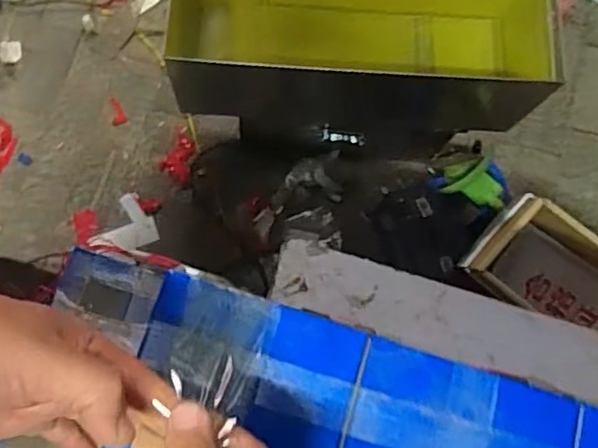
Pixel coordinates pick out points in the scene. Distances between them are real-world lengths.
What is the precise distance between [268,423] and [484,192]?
3.223ft

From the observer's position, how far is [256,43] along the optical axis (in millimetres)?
1331

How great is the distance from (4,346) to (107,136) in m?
1.25

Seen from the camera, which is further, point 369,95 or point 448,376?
point 369,95

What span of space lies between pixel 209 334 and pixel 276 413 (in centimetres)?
6.8

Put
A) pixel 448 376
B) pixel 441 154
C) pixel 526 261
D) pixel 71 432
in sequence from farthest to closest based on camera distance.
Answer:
pixel 441 154 → pixel 526 261 → pixel 448 376 → pixel 71 432

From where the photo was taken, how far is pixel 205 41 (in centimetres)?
132.0

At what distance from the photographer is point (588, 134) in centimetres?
152.0

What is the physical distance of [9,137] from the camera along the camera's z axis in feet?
4.64

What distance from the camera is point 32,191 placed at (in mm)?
1384

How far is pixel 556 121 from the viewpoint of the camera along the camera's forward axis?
151.9cm

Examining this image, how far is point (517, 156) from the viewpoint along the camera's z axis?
1.50 metres

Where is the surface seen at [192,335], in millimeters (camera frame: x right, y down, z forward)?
(-73, 75, 414)

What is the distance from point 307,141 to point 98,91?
0.54 m

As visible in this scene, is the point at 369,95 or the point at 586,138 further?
the point at 586,138

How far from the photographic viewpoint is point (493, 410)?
42.5cm

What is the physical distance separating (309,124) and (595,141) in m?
0.71

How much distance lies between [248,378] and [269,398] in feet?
0.06

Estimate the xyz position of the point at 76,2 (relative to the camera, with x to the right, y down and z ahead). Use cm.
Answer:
(-57.6, -57.5, 148.5)

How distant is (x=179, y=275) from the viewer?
431mm

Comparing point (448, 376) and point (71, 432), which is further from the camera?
point (448, 376)

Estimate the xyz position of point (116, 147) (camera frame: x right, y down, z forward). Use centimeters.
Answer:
(-44.7, -18.9, 144.1)

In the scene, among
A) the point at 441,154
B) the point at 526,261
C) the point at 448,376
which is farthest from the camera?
the point at 441,154
